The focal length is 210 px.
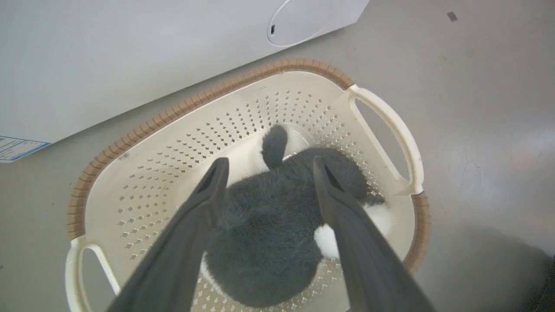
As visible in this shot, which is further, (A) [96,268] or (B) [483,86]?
(B) [483,86]

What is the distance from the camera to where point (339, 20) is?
326 mm

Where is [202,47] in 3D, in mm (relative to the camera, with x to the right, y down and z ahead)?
(-94, -134, 271)

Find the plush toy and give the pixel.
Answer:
[265, 233]

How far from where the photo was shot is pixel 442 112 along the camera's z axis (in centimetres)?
37.9

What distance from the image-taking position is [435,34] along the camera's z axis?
402 mm

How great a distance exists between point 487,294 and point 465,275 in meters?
0.053

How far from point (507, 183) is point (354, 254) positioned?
0.500 meters

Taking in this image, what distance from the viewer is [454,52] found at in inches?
15.68

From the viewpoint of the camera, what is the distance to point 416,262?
18.1cm

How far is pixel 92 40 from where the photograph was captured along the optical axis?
197mm

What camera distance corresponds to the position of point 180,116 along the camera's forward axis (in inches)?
8.64

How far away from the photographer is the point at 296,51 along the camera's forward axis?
0.378 m

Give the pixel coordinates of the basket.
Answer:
(142,130)

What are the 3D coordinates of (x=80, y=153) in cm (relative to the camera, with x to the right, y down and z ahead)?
(-33.4, 0.5, 35.2)

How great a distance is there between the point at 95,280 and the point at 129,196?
0.213 metres

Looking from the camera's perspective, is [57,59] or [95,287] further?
[95,287]

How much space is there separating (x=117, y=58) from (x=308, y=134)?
0.877 feet
